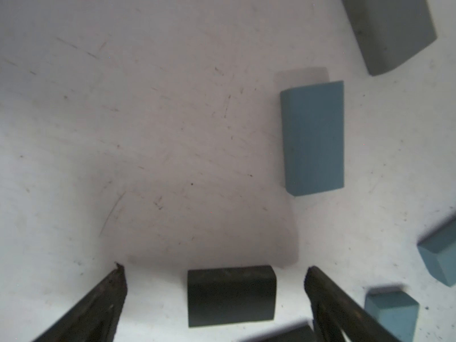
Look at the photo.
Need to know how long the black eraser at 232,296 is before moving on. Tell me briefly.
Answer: Looks like 1.7 inches.
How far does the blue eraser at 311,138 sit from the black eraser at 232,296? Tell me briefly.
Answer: 3.1 inches or so.
